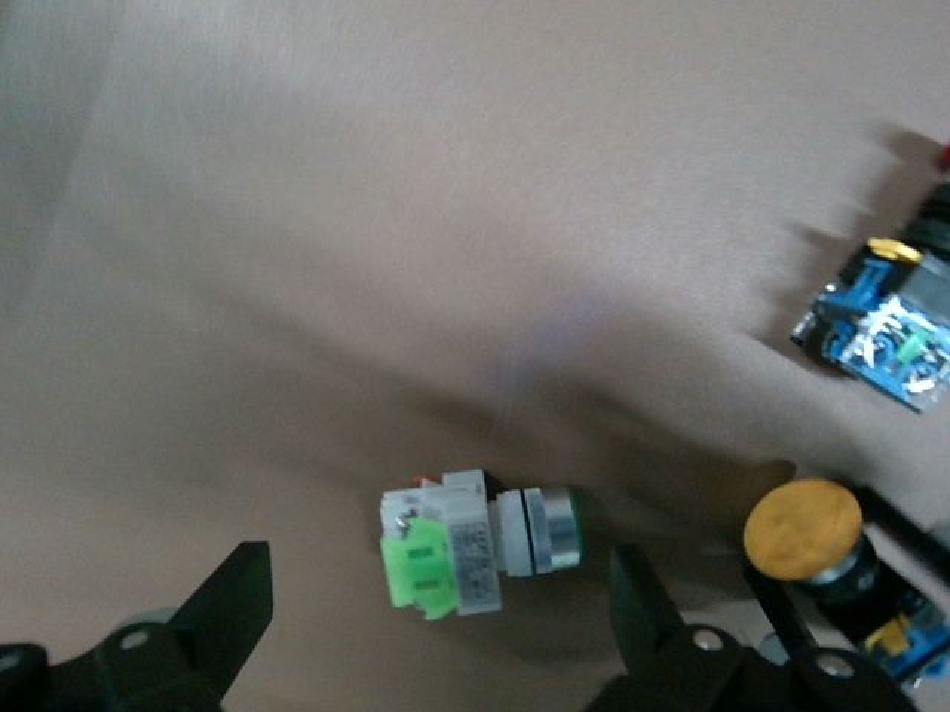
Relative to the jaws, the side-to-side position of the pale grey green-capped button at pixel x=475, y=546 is 1 cm right.
